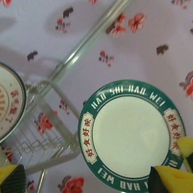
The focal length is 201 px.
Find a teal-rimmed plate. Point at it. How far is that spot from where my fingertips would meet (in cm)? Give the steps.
Where the fingertips would meet: pixel (87, 162), depth ≈ 9.5 cm
Teal-rimmed plate: pixel (130, 136), depth ≈ 32.5 cm
Ahead = object depth - fingertip depth = 32.5 - 9.5 = 23.0 cm
Right of the fingertips ≈ 7.4 cm
Down from the fingertips ≈ 3.0 cm
Total distance = √(ahead² + right² + down²) = √(23.0² + 7.4² + 3.0²) = 24.3 cm
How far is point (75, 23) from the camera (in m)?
0.68
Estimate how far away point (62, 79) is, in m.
0.81
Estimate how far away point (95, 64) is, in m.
0.77
